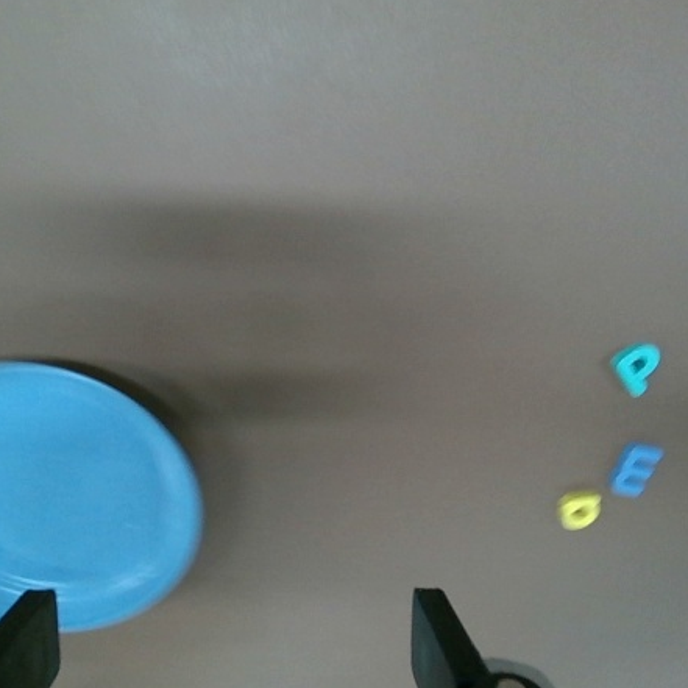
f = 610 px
Distance from the claw tips to the blue plate seen at column 17, row 476 is estimated at twenty-seven centimetres.
